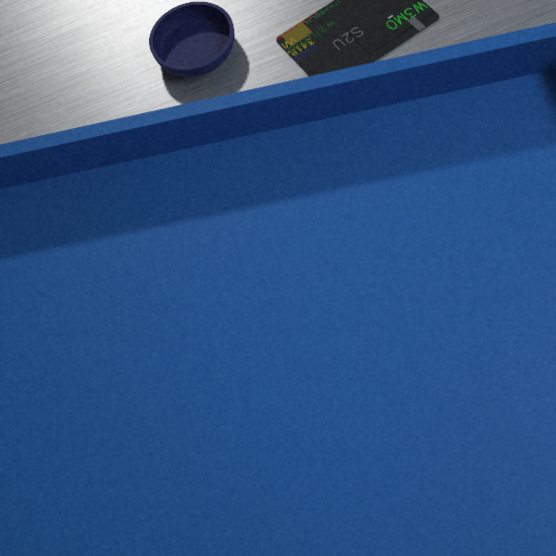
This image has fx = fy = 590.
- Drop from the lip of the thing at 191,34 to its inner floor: 0.010 metres
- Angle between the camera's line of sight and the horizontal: 67 degrees
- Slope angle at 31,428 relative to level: 0 degrees
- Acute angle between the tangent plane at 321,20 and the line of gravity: 90 degrees
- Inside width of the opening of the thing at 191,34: 0.048 metres
